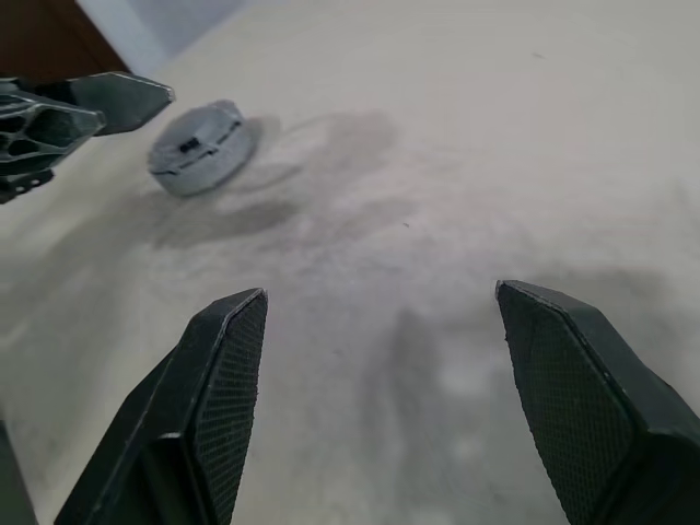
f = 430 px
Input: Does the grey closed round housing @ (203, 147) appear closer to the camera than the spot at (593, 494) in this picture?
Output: no
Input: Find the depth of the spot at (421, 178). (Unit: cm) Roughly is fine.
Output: approx. 22 cm
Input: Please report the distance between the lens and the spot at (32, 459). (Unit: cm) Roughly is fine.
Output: approx. 21 cm
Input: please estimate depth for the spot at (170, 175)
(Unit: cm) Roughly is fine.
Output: approx. 28 cm
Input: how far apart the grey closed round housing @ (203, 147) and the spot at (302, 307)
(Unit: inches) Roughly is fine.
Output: approx. 6 in
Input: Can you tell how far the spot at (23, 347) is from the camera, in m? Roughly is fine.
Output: approx. 0.27 m
